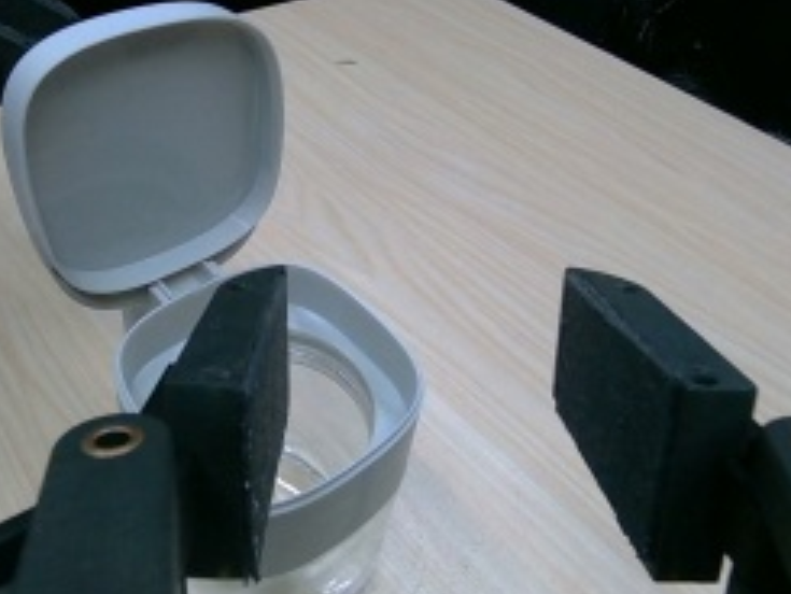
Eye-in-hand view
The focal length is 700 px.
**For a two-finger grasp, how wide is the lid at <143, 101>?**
The lid at <143, 101>: about 7.5 centimeters.

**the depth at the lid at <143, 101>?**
I'd say 18.1 centimeters.

